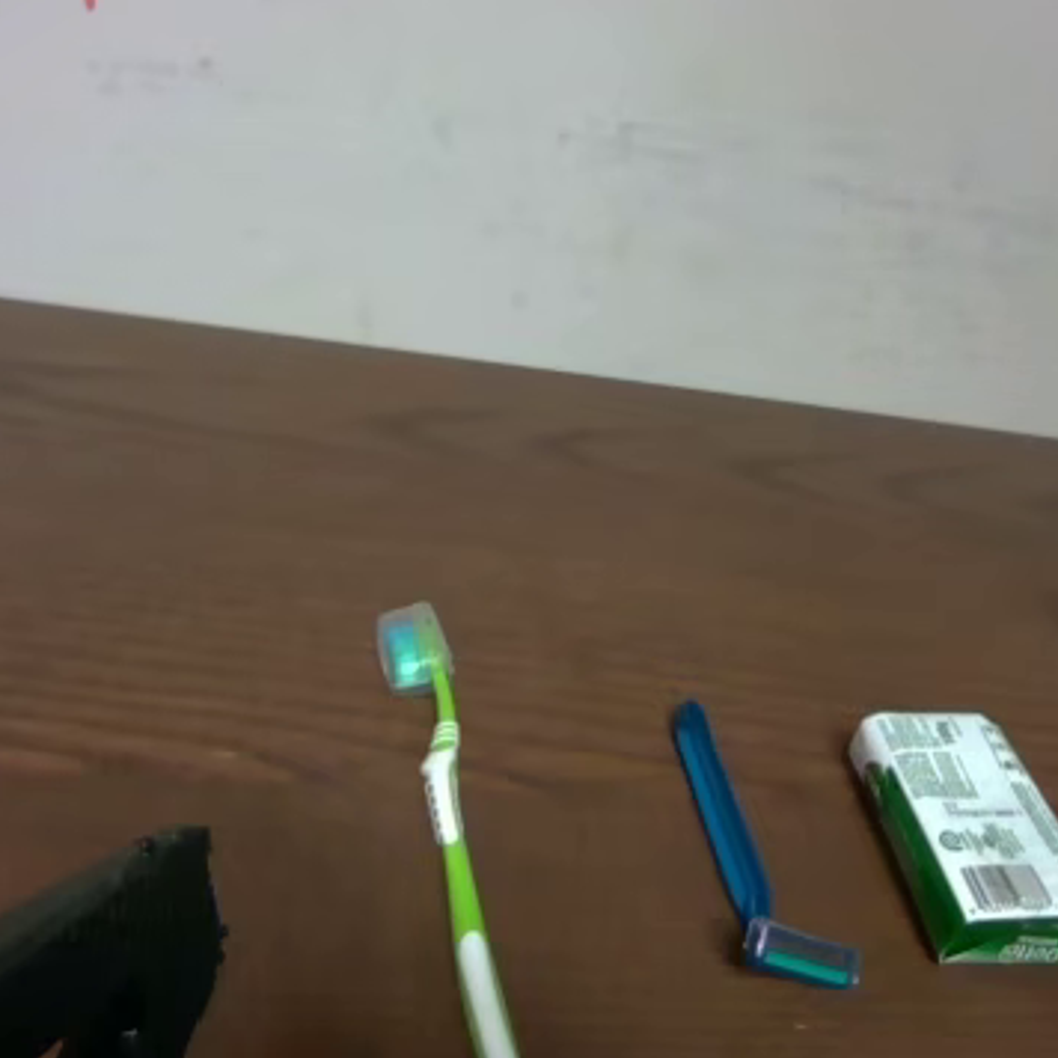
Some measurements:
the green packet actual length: 0.087m
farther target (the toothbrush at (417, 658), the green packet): the toothbrush
